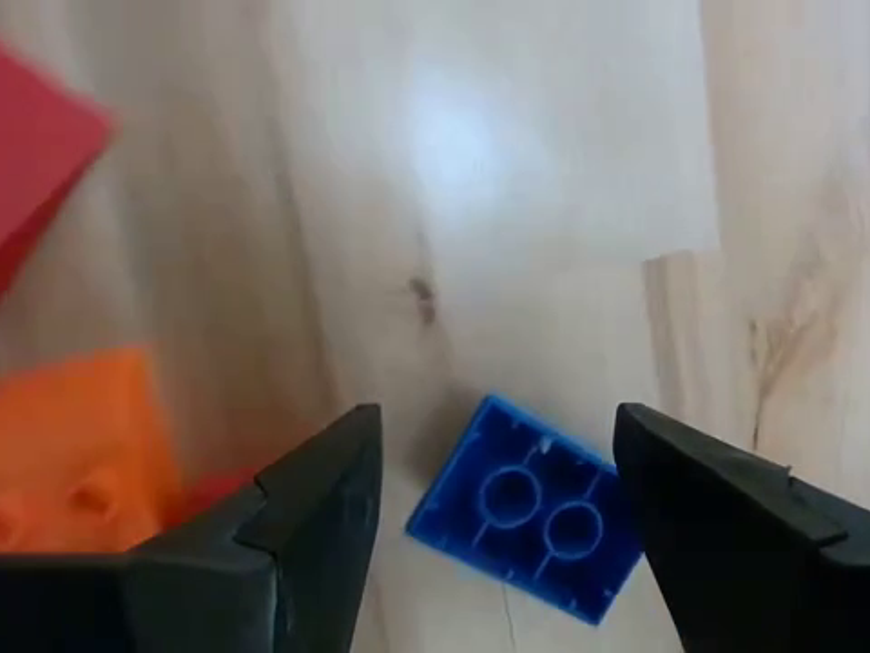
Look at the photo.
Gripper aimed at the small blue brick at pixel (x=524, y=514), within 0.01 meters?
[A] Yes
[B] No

[B]

